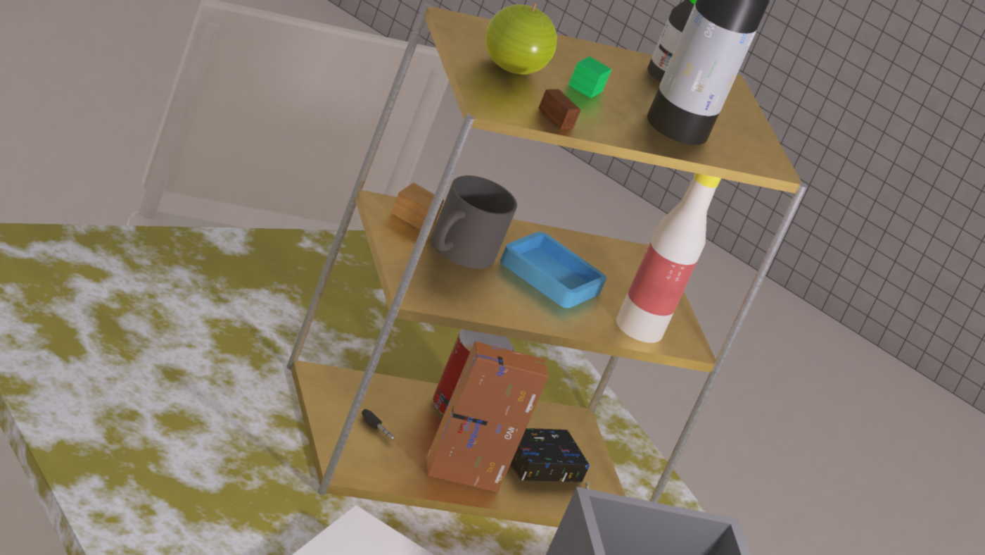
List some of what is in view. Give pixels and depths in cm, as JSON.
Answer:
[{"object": "plug", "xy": [376, 423], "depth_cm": 336.2}, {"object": "bottle", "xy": [668, 264], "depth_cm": 318.4}]

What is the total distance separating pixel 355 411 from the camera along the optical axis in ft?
10.409

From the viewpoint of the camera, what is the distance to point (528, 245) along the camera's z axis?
331.2 centimetres

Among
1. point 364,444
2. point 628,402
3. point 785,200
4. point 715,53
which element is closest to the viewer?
point 715,53

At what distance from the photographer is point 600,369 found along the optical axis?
5357mm

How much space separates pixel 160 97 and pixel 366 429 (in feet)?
7.963

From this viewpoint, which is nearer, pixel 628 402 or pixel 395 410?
pixel 395 410

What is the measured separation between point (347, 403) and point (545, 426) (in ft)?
0.911

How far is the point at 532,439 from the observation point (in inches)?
134.54

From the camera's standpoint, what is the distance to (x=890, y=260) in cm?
576.6

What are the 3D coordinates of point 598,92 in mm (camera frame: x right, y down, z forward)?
(122, -214, 3138)

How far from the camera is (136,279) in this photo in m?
3.486

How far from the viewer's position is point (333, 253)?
131.82 inches

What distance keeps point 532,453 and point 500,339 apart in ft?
0.501

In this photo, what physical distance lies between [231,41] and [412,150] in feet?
1.182

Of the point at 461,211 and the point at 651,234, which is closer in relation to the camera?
the point at 461,211

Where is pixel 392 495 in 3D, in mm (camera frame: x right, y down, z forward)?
(-121, 262, 3264)

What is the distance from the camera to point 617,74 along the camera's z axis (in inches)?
126.17
